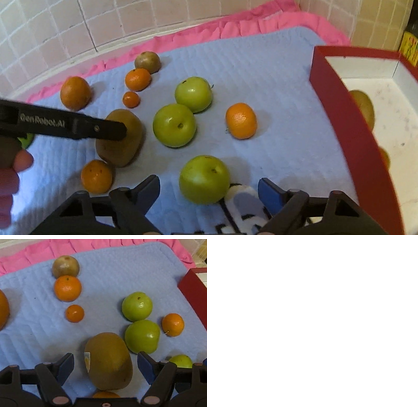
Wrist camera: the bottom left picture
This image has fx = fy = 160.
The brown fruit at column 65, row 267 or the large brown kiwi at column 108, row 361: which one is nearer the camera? the large brown kiwi
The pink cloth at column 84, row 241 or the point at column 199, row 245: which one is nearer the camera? the pink cloth at column 84, row 241
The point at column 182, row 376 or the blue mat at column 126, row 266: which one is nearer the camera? the point at column 182, row 376
